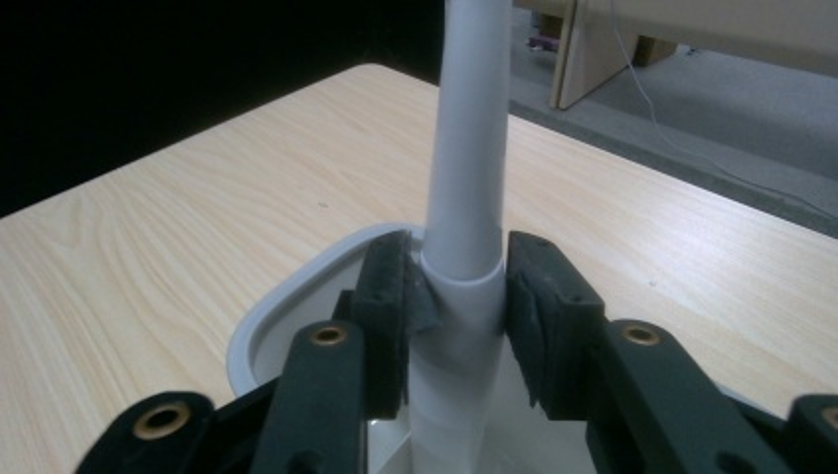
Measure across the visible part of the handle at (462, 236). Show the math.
Actual size ≈ 1.5 cm
Edge pixels: (424, 233), (500, 240)
Size in the image = √((500 − 424)² + (240 − 233)²) = 76 px
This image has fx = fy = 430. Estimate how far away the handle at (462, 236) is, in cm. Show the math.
Distance from the camera = focal length × actual size / size in the image = 430 × 1.5 / 76 = 8.5 cm
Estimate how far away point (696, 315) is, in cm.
25.8
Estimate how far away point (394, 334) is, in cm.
7.5
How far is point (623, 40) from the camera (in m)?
2.011
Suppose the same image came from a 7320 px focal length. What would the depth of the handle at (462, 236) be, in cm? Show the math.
Distance from the camera = focal length × actual size / size in the image = 7320 × 1.5 / 76 = 144.5 cm
